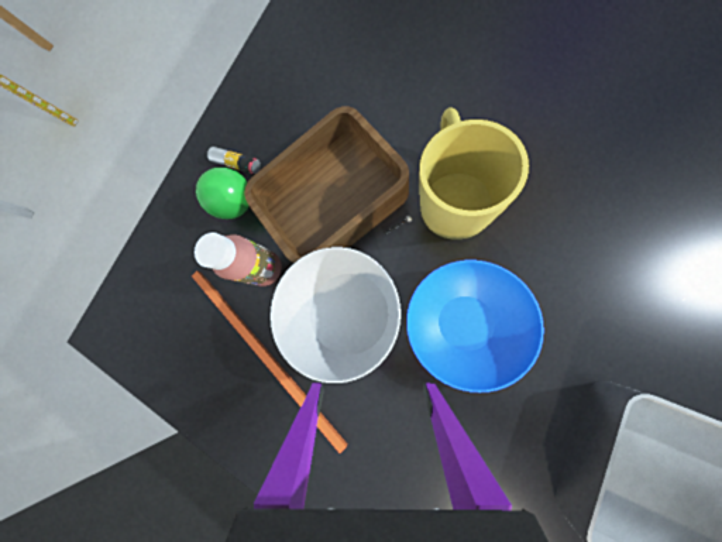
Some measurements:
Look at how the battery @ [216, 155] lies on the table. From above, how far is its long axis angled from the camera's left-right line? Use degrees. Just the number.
21
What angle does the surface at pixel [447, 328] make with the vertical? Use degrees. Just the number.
89
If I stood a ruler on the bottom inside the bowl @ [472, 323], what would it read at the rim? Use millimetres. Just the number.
29
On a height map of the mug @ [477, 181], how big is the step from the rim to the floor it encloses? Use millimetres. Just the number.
76
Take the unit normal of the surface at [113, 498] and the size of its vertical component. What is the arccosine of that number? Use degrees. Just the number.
90
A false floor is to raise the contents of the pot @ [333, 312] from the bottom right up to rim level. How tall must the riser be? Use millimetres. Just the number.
61
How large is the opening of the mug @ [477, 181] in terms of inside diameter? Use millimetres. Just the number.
74
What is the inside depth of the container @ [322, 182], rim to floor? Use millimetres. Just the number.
33
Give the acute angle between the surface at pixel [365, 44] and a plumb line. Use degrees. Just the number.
90
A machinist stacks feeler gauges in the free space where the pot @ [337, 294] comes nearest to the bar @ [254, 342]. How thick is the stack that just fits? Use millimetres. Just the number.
46
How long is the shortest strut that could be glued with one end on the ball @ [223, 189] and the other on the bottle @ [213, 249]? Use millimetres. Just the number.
41
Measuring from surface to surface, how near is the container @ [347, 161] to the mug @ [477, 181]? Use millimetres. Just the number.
13
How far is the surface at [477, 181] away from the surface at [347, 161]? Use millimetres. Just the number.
145
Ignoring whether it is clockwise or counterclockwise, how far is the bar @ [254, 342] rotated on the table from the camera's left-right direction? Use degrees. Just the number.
44
